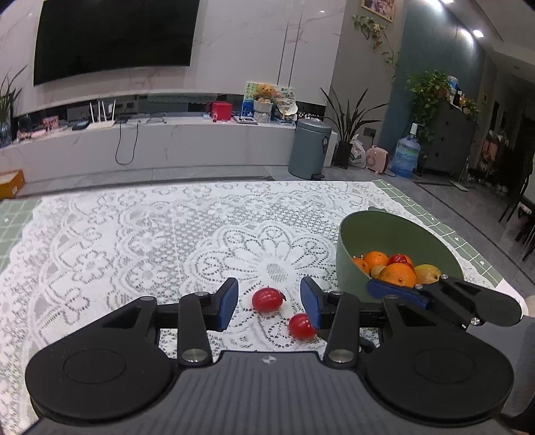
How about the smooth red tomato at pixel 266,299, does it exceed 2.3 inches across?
No.
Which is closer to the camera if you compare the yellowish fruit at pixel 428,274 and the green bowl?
yellowish fruit
